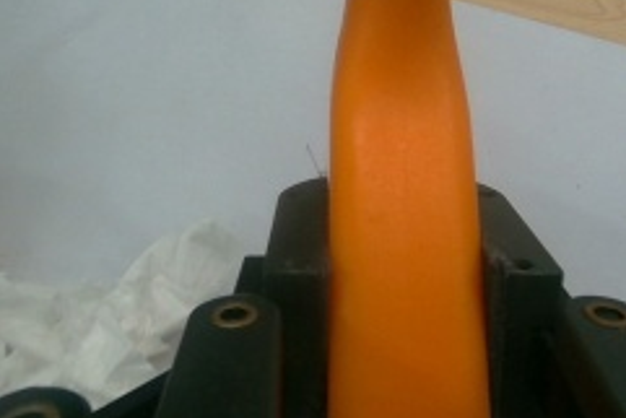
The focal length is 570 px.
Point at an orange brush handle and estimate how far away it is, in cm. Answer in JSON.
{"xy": [409, 336], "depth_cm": 7.8}
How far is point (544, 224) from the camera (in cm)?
22.8
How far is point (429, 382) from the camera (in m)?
0.076
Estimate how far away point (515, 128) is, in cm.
26.4
